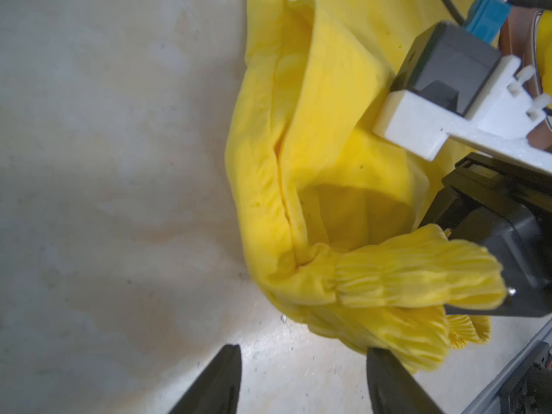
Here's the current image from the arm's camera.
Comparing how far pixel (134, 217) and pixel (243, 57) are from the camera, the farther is pixel (243, 57).
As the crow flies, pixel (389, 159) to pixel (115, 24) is 6 in.
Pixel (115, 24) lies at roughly 4 in from the camera.
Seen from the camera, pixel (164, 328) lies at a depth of 4 in.
